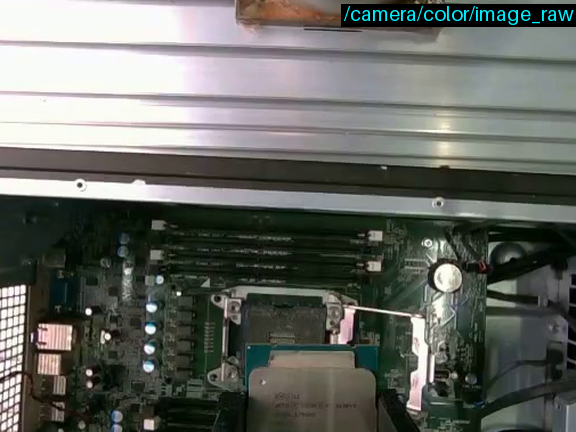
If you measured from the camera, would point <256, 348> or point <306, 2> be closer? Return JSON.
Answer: {"estimate": "point <256, 348>"}
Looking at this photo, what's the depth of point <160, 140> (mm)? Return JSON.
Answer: {"estimate_mm": 347}
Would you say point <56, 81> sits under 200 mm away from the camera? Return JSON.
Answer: {"estimate": false}
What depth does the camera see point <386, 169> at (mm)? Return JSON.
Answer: {"estimate_mm": 172}
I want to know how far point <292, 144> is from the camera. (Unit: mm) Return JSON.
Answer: {"estimate_mm": 348}
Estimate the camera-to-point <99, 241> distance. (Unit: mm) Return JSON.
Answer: {"estimate_mm": 321}
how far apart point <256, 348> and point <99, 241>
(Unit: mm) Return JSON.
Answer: {"estimate_mm": 211}
